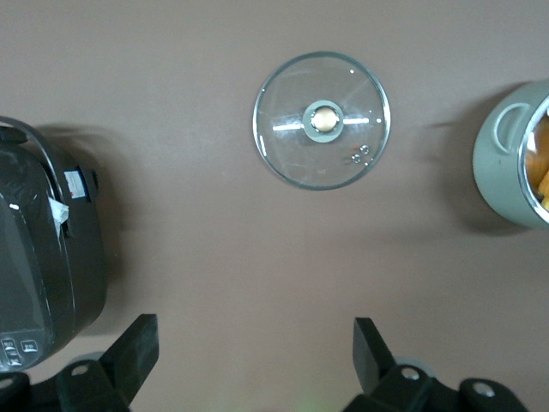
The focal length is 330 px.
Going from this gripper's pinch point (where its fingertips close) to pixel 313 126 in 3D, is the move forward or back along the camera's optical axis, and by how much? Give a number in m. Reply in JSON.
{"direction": "forward", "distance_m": 0.398}

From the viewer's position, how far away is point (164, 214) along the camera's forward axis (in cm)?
62.7

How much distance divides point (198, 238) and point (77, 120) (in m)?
0.308

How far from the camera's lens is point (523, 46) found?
1.849 feet

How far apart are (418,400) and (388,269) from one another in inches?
22.23

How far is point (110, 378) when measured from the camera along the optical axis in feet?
0.360

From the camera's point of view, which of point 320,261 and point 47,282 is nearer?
point 47,282

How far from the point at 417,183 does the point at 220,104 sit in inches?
15.12

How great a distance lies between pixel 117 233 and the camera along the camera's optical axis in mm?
635

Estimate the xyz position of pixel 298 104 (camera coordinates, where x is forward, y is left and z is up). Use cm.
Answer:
(59.0, -3.7, 18.7)

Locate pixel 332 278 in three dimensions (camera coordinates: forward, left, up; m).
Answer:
(0.635, -0.105, -0.131)

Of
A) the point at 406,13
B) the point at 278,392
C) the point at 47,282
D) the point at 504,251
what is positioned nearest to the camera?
the point at 47,282

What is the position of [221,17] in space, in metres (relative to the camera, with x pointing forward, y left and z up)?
(0.572, 0.096, 0.333)

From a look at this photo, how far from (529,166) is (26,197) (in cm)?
78.4

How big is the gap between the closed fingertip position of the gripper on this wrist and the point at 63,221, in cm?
46.3

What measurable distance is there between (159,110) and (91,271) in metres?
0.307

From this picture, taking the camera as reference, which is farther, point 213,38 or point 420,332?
point 420,332

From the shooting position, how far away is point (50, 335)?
0.490m

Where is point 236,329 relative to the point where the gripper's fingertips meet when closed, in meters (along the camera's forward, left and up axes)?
(0.493, 0.071, -0.174)

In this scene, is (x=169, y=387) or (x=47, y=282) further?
(x=169, y=387)

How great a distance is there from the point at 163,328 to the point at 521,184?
66.6cm

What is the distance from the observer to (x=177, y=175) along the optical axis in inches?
24.20

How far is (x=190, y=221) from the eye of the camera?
0.627 metres

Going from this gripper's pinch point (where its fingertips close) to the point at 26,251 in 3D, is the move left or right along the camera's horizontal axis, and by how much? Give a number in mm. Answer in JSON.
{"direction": "left", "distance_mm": 340}

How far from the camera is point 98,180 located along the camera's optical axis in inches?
24.44

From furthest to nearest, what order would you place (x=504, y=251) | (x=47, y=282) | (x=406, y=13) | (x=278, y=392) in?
(x=278, y=392)
(x=504, y=251)
(x=406, y=13)
(x=47, y=282)

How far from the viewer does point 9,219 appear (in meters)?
0.452
